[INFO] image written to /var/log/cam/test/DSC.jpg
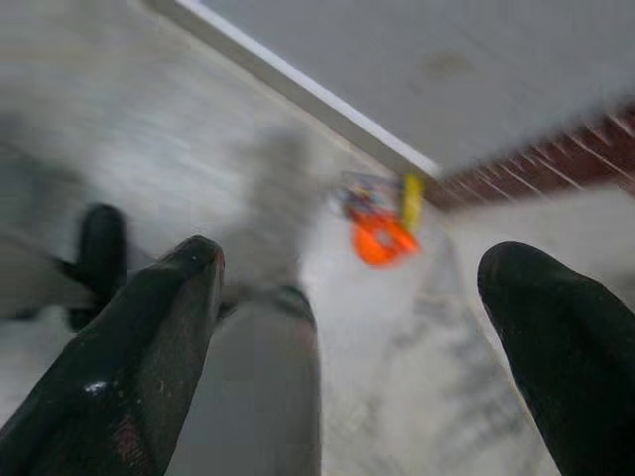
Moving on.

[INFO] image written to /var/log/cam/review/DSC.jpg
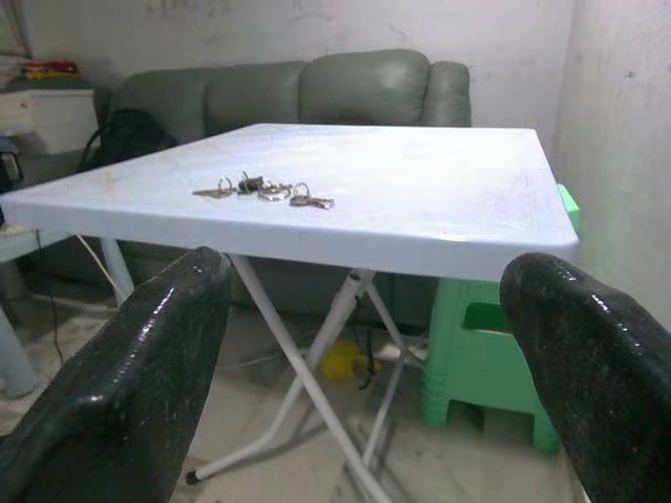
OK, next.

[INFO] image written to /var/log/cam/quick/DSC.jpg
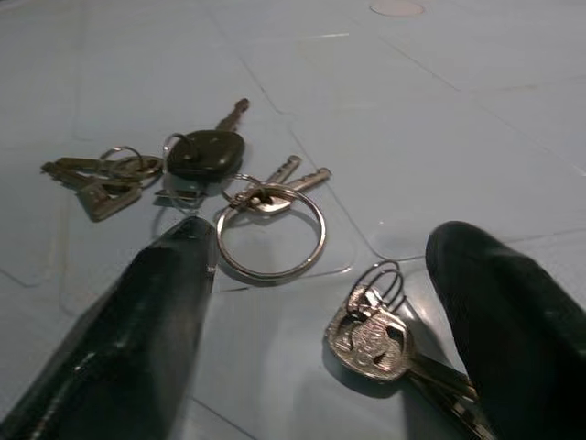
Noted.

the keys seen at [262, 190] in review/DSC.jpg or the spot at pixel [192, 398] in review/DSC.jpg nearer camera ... the spot at pixel [192, 398] in review/DSC.jpg
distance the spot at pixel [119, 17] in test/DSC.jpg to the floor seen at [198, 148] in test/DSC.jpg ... 22.3 cm
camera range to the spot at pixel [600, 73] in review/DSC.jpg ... 111.8 cm
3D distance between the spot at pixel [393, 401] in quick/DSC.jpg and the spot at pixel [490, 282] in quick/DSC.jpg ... 4.5 cm
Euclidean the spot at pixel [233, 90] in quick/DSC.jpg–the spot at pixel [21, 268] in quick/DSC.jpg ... 14.0 cm
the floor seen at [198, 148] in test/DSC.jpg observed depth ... 61.1 cm
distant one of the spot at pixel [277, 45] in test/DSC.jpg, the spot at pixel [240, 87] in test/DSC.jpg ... the spot at pixel [240, 87] in test/DSC.jpg
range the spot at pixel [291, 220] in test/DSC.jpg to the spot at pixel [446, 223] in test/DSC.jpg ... 26.3 cm
